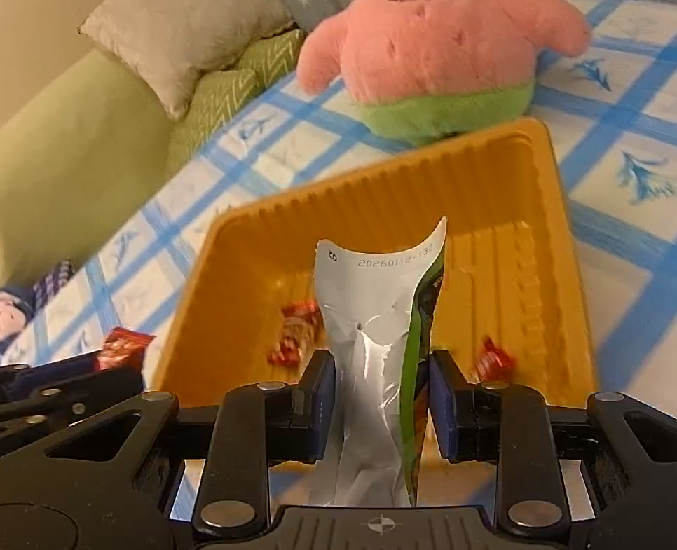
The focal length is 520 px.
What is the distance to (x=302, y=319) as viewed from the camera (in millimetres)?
380

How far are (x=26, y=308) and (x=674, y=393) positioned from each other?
131.9 cm

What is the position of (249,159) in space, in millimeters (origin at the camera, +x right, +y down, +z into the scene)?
(-107, -137, 611)

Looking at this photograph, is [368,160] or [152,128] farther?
[152,128]

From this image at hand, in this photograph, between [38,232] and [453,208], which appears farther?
[38,232]

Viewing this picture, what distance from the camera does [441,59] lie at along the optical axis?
35.5 cm

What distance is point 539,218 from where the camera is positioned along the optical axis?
29.2 centimetres

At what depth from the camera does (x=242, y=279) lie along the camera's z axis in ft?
1.390

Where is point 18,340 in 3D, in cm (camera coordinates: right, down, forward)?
(-45.1, 9.9, 63.5)

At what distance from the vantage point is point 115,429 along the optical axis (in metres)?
0.085

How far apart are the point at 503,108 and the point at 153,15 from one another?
44.18 inches

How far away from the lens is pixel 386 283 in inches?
5.87

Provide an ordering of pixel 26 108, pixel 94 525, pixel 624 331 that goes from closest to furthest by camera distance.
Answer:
pixel 94 525 → pixel 624 331 → pixel 26 108

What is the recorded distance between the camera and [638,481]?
6.0cm

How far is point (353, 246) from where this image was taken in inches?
15.89

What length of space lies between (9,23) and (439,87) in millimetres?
1473

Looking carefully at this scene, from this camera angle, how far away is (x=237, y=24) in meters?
1.206

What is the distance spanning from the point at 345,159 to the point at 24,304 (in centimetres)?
104.6

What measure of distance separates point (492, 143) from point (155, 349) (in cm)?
34.8

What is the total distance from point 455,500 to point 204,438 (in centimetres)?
21.0

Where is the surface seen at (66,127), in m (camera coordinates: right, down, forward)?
(-0.744, -0.384, 1.246)

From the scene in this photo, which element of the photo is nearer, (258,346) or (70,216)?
(258,346)

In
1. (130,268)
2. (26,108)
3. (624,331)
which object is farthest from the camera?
(26,108)
